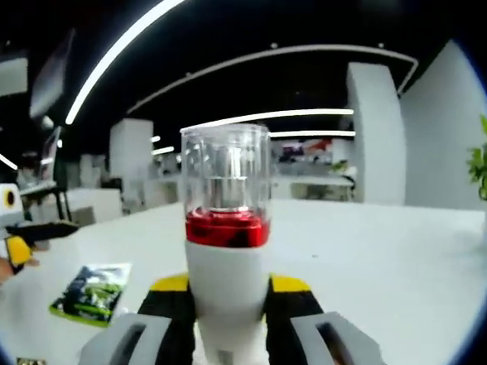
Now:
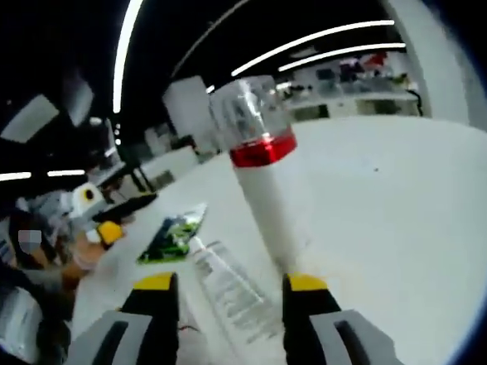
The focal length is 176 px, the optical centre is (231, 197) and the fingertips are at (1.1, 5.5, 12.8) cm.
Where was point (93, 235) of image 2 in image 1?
[1, 247]
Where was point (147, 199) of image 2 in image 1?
[67, 231]
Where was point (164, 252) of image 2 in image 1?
[81, 310]
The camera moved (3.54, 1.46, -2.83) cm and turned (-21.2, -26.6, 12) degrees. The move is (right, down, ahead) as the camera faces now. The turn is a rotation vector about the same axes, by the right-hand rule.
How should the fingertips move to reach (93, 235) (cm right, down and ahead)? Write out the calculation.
Same point in image 1: (1, 247)
Lens distortion: too large to triangulate
Depth by eye ≈ 21.8 cm
Right of the camera ≈ -22.8 cm
Down from the camera ≈ 6.2 cm
From the fingertips = (right, down, depth) - fingertips = (-22.8, 6.2, 21.8) - (1.1, 5.5, 12.8) = (-23.9, 0.7, 9.0) cm
Would closing now pinch that exact spot? no
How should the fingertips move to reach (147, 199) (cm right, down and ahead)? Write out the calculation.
Same point in image 1: (67, 231)
Lens distortion: too large to triangulate
Depth by eye ≈ 32.1 cm
Right of the camera ≈ -16.6 cm
Down from the camera ≈ 0.4 cm
From the fingertips = (right, down, depth) - fingertips = (-16.6, 0.4, 32.1) - (1.1, 5.5, 12.8) = (-17.7, -5.1, 19.3) cm
Would closing now pinch that exact spot? no
